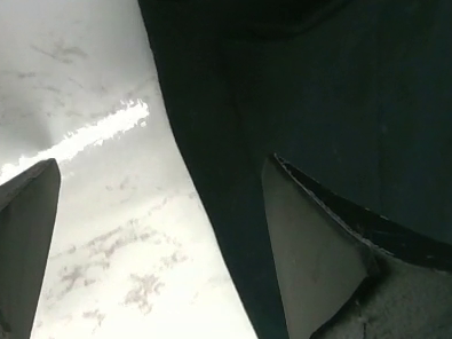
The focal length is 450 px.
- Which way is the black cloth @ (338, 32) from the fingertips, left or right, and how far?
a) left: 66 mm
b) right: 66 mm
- b
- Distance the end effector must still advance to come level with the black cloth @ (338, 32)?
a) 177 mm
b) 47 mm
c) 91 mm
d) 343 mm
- b
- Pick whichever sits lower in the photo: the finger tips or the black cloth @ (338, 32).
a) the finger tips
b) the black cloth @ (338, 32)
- a
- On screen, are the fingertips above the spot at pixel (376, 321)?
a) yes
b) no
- a
